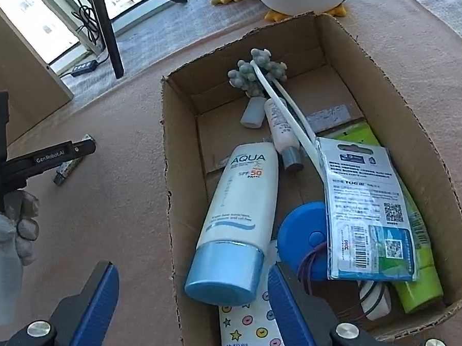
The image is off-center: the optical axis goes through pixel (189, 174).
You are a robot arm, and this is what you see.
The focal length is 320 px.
Prompt: Report the vector from the camera to the sunscreen tube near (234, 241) as three numbers in cm, with axes x right, y down, z forward.
Response: (2.5, 3.2, 18.1)

